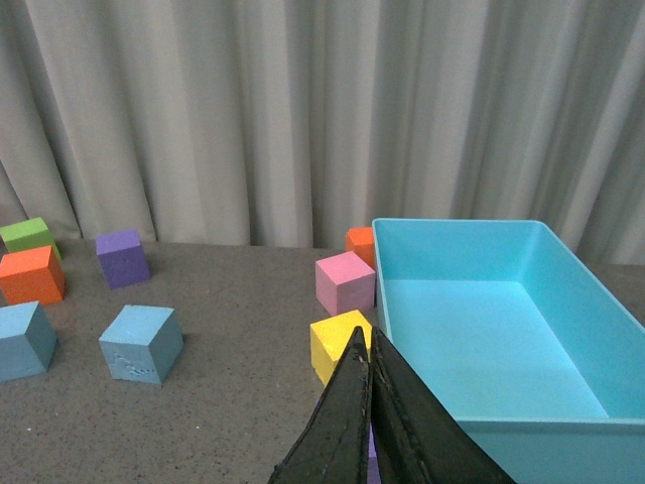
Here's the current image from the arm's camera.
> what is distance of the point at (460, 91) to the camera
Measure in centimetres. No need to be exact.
58 cm.
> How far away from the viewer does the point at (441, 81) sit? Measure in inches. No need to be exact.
23 in.
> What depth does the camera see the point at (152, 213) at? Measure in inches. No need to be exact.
28 in.
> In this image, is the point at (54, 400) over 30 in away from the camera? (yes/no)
No.
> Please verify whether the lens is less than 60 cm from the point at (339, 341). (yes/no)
Yes.
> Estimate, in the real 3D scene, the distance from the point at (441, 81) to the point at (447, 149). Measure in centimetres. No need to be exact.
10 cm.
